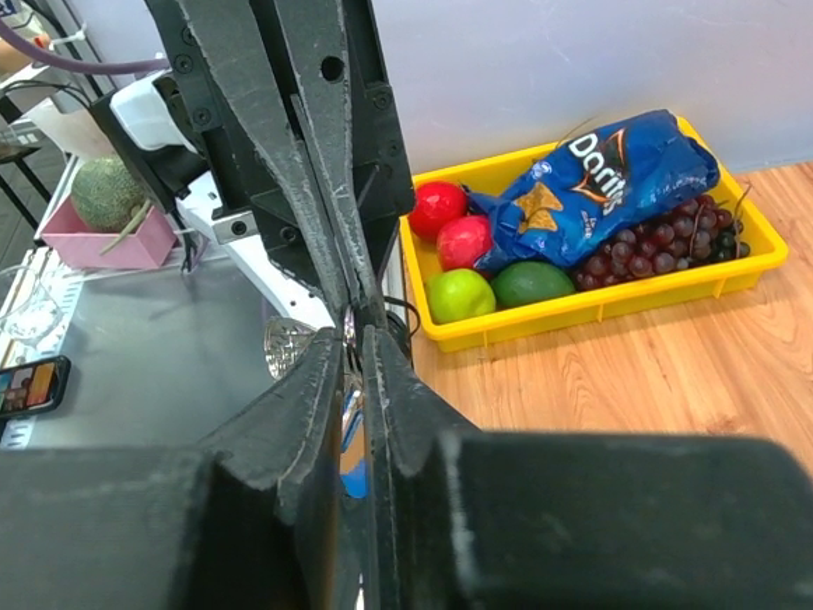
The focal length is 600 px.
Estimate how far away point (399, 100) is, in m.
0.726
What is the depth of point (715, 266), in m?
0.588
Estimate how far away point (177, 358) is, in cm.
74.9
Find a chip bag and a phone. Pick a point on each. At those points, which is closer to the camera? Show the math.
Chip bag: pixel (637, 165), depth ≈ 63.2 cm
Phone: pixel (16, 392), depth ≈ 75.2 cm
Compare the depths: 63.2 < 75.2
Answer: chip bag
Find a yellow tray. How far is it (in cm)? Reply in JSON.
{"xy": [484, 175], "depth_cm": 78.0}
